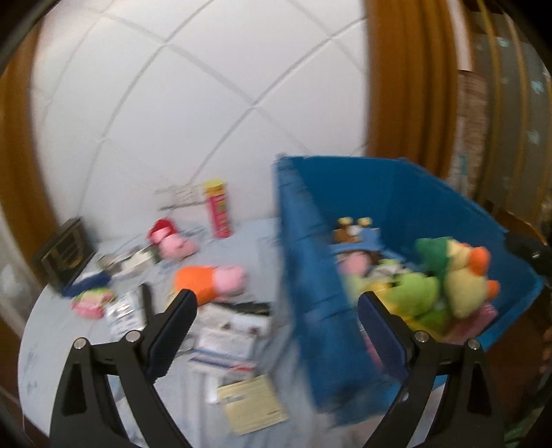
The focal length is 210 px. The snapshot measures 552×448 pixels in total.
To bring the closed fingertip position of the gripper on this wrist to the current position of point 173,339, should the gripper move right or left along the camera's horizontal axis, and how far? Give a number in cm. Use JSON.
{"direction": "left", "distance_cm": 4.5}

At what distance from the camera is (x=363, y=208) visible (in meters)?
0.65

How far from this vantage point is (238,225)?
818mm

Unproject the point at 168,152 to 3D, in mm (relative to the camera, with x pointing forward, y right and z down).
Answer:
(655, -386, -289)

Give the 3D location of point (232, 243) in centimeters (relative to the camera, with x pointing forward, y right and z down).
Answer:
(72.1, -14.9, 3.8)

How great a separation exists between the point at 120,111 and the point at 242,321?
31.53 inches

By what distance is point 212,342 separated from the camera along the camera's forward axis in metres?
0.40

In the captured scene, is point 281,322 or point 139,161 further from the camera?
point 139,161

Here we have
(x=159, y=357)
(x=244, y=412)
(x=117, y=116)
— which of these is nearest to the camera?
(x=159, y=357)

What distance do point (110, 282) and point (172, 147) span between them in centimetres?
52.1

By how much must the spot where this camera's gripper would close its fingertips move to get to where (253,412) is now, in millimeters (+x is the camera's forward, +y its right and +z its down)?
(145, -39, 286)

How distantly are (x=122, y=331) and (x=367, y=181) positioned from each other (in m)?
0.81

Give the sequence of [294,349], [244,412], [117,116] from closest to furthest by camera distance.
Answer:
[244,412] → [294,349] → [117,116]

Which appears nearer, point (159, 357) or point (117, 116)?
point (159, 357)

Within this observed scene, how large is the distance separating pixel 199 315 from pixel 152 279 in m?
0.24

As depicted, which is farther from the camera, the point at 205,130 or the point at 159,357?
the point at 205,130

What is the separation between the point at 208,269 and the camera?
51.6 cm

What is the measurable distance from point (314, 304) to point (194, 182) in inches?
27.44

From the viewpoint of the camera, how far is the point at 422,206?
472mm

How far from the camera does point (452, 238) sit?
36.5 cm

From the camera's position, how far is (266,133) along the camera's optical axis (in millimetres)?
697

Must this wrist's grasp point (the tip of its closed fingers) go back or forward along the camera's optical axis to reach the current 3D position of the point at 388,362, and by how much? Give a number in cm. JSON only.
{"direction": "back", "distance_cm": 6.2}

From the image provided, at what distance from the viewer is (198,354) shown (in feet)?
1.22

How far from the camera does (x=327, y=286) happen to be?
179 mm

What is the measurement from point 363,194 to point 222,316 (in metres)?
0.53

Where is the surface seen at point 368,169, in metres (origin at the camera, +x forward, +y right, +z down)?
(0.579, 0.280, -0.192)

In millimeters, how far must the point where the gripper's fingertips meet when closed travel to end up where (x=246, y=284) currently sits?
453
